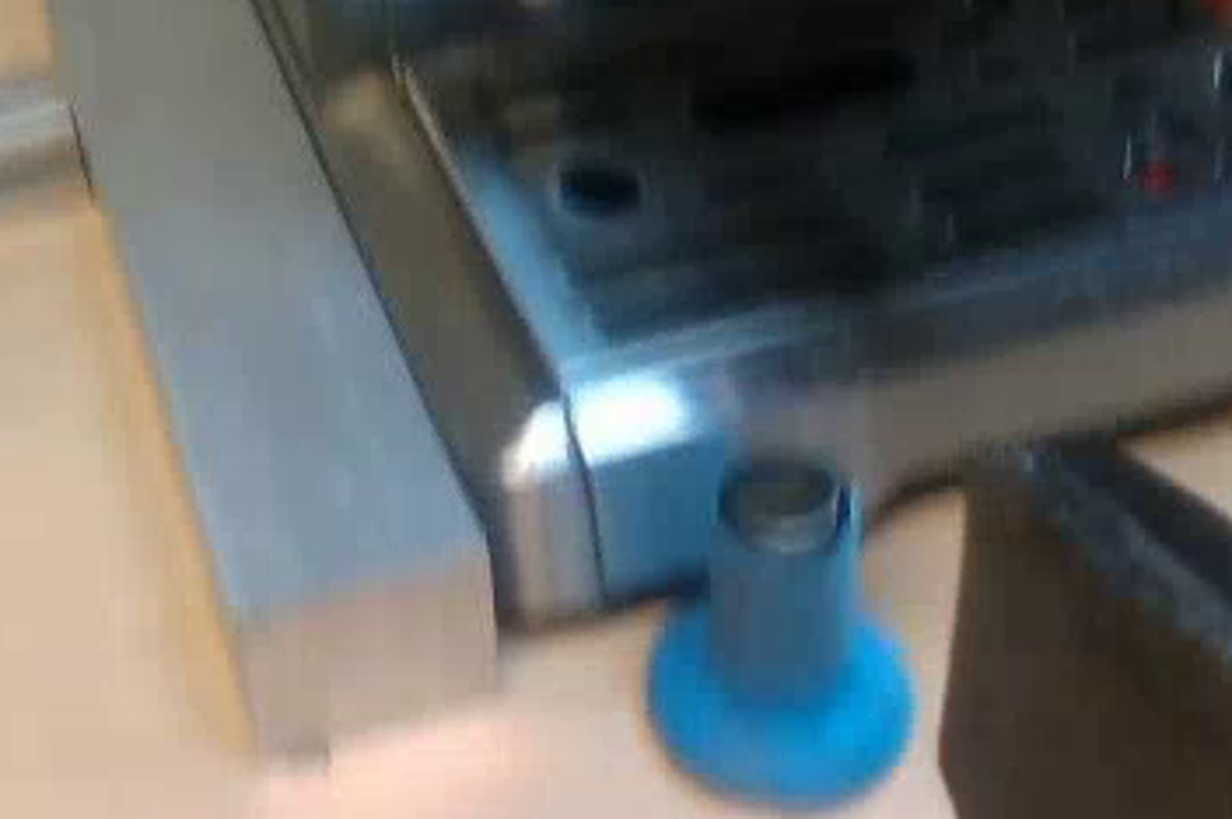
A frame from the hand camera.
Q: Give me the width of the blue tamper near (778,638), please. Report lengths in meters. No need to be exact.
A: 0.05 m.
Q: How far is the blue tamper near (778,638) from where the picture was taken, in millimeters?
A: 381 mm.
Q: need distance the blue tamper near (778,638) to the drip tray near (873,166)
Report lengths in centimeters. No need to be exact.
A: 12 cm.
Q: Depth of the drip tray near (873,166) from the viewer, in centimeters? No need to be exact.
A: 45 cm.
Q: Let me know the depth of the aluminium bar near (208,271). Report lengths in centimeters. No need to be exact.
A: 46 cm.
